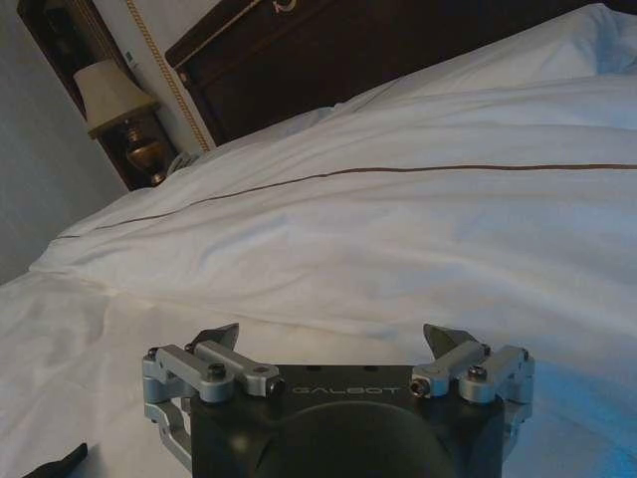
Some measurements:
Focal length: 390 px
(1) Is the spot at (350, 273) located more distant from the camera compared to the spot at (225, 68)? Format: JSON
Solution: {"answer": false}
(2) Depth check: which is nearer the camera, the spot at (403, 363) or the spot at (265, 26)? Format: JSON
Solution: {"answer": "spot at (403, 363)"}
(3) How much distance separates the camera from the spot at (612, 108), in mm? Format: JSON
Solution: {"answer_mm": 321}
(4) Which would the camera see as farther away: the spot at (590, 148) or the spot at (158, 133)? Format: JSON
Solution: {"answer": "spot at (158, 133)"}
(5) Tell me how far it is between the spot at (590, 148) and the spot at (612, 108). Report lengths in mm. Format: JSON
Solution: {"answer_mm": 71}
